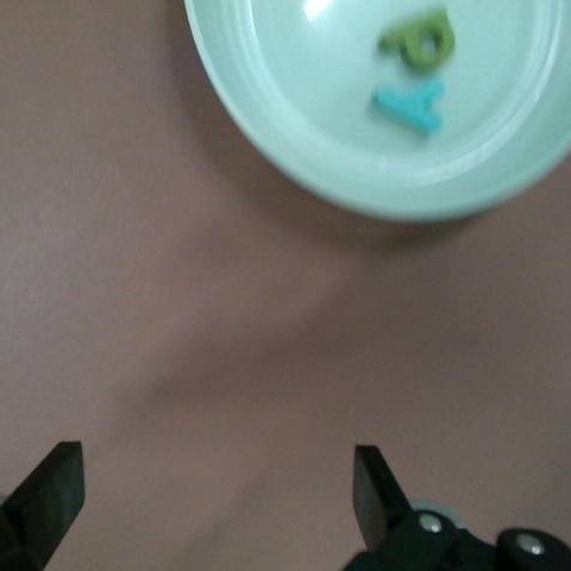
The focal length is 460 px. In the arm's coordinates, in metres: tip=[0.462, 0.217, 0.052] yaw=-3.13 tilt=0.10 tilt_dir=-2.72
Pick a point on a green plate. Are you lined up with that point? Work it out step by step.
Green plate: pixel (299, 68)
Spot straight below the gripper: (217, 401)
Error right in the picture ≈ 0.038 m
Error up in the picture ≈ 0.154 m
Picture right, in the arm's axes = (cos(yaw), sin(yaw)) = (cos(-3.13), sin(-3.13)) = (-1.000, -0.012)
Picture up, in the arm's axes = (-sin(yaw), cos(yaw)) = (0.012, -1.000)
Move = error right × picture right + error up × picture up = 0.038 × (-1.000, -0.012) + 0.154 × (0.012, -1.000) = (-0.036, -0.154) m
Target = tip + move = (0.462, 0.217) + (-0.036, -0.154) = (0.426, 0.063) m
Distance to move = √((-0.036)² + (-0.154)²) = 0.158 m
Lined up (within 0.02 m)? 0.158 ≥ 0.02, so no
